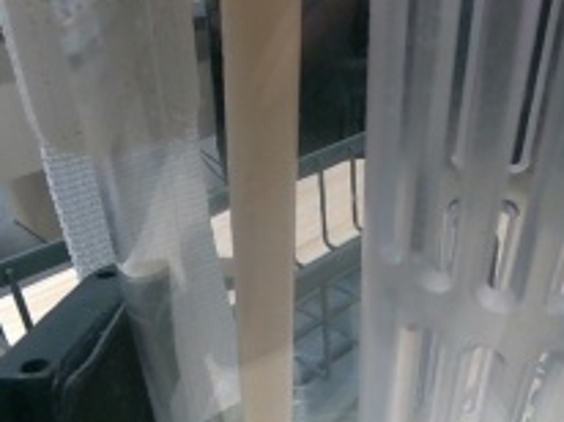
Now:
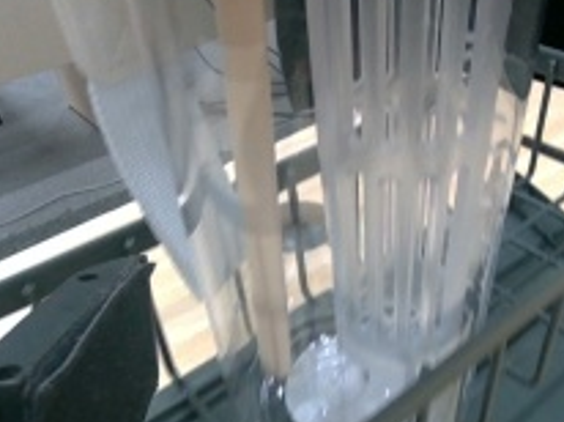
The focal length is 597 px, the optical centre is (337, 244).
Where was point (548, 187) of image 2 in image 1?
hidden
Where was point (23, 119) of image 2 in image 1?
out of view
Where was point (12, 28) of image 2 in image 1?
out of view
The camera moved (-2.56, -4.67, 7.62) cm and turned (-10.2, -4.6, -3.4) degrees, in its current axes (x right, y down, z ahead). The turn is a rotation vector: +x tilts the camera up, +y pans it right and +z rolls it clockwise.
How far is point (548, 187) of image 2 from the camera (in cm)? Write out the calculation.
In image 1: hidden, so can't triangulate
Depth ≈ 36.8 cm
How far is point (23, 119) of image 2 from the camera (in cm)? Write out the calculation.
In image 1: out of view, so can't triangulate
Depth ≈ 193.3 cm
